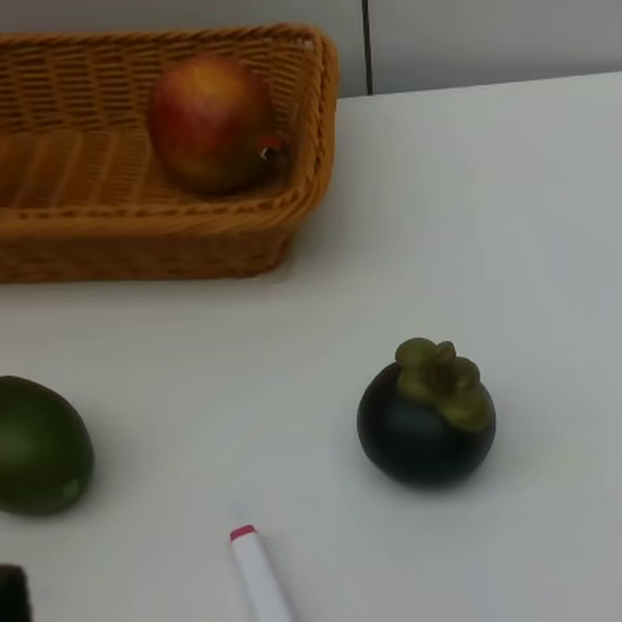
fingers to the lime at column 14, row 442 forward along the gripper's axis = 0.26 m
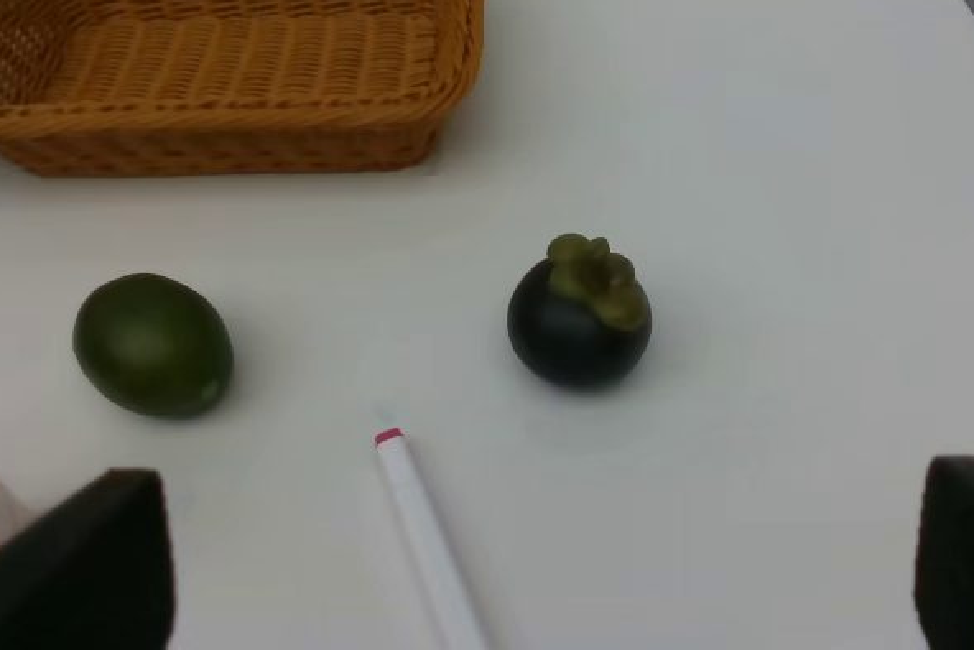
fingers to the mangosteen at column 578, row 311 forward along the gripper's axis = 0.27 m
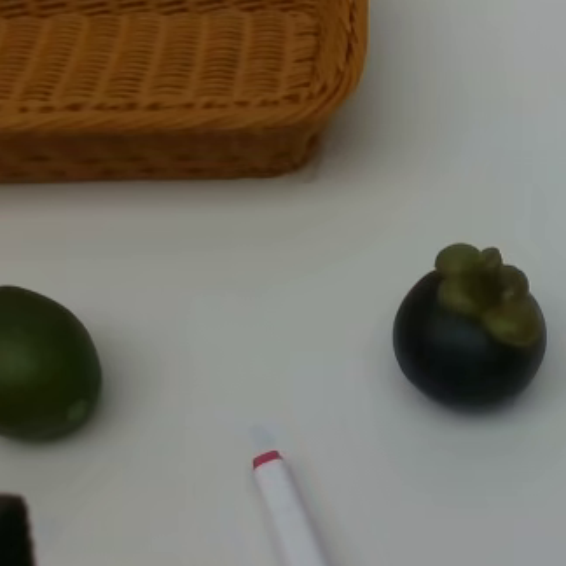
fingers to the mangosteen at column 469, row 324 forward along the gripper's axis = 0.27 m
